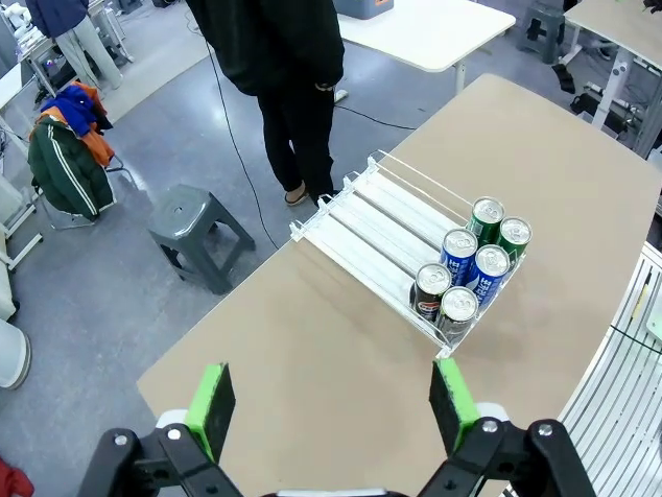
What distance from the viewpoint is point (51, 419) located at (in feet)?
4.745

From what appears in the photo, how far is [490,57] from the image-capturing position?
96.70 inches

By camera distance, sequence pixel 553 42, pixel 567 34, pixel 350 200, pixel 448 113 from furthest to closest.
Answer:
pixel 567 34 → pixel 553 42 → pixel 448 113 → pixel 350 200

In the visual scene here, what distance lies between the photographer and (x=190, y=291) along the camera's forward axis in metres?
1.762

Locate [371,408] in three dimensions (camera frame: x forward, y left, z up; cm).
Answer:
(55.9, -6.4, -25.5)

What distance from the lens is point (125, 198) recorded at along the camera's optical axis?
2179 millimetres

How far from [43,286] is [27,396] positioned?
720 millimetres

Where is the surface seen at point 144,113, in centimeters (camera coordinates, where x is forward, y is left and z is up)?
(270.6, 154.0, 111.9)

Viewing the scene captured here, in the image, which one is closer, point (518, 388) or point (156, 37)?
point (518, 388)

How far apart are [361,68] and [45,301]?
2.673 metres

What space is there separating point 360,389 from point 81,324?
6.053ft

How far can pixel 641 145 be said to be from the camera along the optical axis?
1318mm

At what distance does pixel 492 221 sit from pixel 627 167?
1.809ft

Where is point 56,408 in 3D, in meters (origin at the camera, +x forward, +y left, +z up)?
(1.476, 1.450, -0.843)

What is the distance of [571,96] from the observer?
2152 mm

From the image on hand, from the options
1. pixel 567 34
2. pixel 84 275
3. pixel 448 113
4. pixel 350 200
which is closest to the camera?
pixel 350 200

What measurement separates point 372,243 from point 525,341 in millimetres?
336

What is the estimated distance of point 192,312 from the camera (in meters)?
1.701

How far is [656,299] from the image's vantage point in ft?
2.163

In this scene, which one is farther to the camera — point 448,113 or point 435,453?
point 448,113

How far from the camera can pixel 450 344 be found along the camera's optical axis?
1.848ft

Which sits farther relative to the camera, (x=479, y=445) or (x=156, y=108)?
(x=156, y=108)

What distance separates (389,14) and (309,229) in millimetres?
1001
